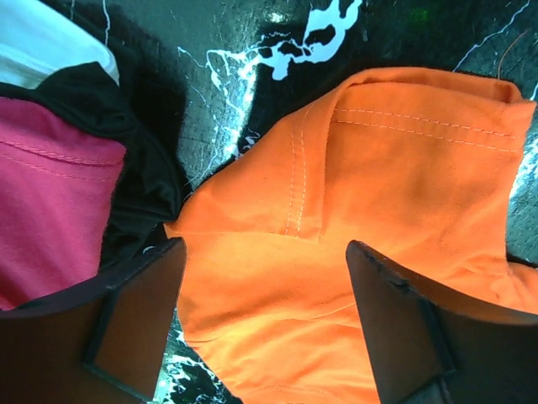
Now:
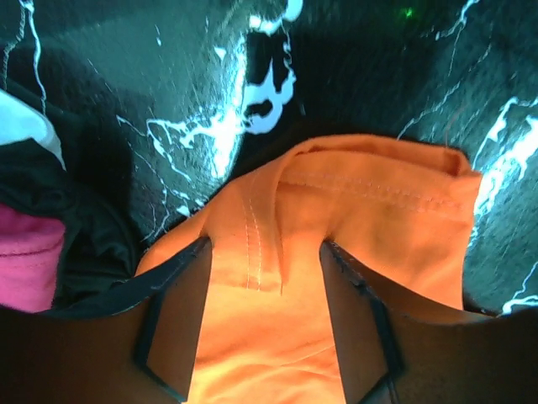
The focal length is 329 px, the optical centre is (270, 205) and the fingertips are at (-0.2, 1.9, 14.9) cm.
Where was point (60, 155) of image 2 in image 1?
[119, 86]
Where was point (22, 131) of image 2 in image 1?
[86, 58]
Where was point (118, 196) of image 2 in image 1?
[168, 134]
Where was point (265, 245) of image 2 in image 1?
[310, 185]
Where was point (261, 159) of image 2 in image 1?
[318, 90]
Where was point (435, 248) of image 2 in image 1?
[482, 184]
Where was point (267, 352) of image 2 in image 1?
[302, 304]
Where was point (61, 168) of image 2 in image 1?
[122, 96]
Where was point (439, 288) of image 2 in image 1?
[486, 228]
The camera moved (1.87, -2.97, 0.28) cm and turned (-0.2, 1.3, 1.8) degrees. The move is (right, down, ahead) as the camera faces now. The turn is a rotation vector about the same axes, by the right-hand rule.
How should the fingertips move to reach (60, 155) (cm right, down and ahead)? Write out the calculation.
Match in image 1: (119, 86)
Lens distortion: small
Corrected for the turn = (119, 86) rotated by (0.2, -1.3, -1.8) degrees = (106, 88)
Shift in y = 88 - 155 = -67 px
Pixels from centre = 88 - 205 = -117 px
Depth = (focal length × move down - pixels from centre × move ahead) / shift = (329 × (-2.97) - (-117) × 0.28) / (-67) = (-977.13 - (-32.76)) / (-67) = -944.37 / (-67) = 14.1 cm
Right of the camera = (x - centre x) × depth / focal length = (60 - 270) × 14.1 / 329 = -9.0 cm
Down from the camera = (y - centre y) × depth / focal length = (155 - 205) × 14.1 / 329 = -2.1 cm
Offset = (right, down, depth) - fingertips = (-9.0, -2.1, 14.1) - (-0.2, 1.9, 14.9) = (-8.8, -4.0, -0.8) cm
Is that point where the fingertips would close? no
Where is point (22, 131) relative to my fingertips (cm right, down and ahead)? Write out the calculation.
Match in image 1: (86, 58)
Lens distortion: small
Corrected for the turn = (86, 58) rotated by (0.2, -1.3, -1.8) degrees = (71, 61)
Shift in y = 61 - 131 = -70 px
Pixels from centre = 61 - 205 = -144 px
Depth = (focal length × move down - pixels from centre × move ahead) / shift = (329 × (-2.97) - (-144) × 0.28) / (-70) = (-977.13 - (-40.32)) / (-70) = -936.81 / (-70) = 13.4 cm
Right of the camera ≈ -10.3 cm
Down from the camera ≈ -3.0 cm
Offset = (right, down, depth) - fingertips = (-10.3, -3.0, 13.4) - (-0.2, 1.9, 14.9) = (-10.1, -4.9, -1.5) cm
Is that point where the fingertips would close? no
